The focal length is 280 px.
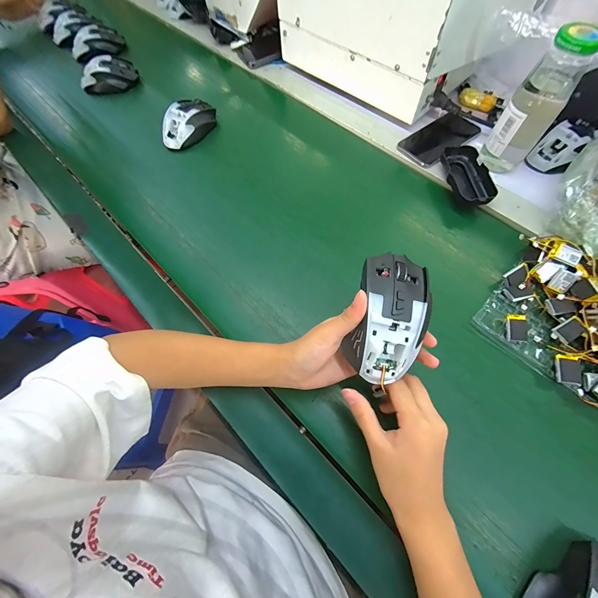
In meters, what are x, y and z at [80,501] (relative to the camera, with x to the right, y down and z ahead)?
(-0.180, 0.166, 0.233)

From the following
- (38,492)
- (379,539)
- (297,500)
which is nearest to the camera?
(38,492)

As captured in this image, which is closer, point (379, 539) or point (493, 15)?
point (379, 539)

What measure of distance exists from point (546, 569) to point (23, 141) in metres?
0.96

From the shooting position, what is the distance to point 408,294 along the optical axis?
238 mm

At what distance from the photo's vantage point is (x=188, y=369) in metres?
0.30

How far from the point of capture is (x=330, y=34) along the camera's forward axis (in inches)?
18.79

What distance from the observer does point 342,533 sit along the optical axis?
0.28m

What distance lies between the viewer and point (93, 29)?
676 mm

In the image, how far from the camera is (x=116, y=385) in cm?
27.7

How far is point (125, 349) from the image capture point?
29.5 centimetres

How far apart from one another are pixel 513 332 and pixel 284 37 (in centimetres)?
66.3

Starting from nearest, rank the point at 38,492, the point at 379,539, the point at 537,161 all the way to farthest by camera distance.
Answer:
the point at 38,492 → the point at 379,539 → the point at 537,161

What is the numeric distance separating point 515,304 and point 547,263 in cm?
6.8

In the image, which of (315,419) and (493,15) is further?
(493,15)

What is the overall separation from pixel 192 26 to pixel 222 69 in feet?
0.59

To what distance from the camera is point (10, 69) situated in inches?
26.43

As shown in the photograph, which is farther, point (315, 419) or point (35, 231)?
point (35, 231)

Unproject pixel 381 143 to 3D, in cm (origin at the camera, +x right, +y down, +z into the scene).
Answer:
(14.3, -27.0, 49.1)

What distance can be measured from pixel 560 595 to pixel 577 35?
1.821ft

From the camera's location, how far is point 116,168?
0.79 m

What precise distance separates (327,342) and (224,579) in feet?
0.84

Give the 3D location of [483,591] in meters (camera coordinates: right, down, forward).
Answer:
(0.166, 0.262, 0.254)
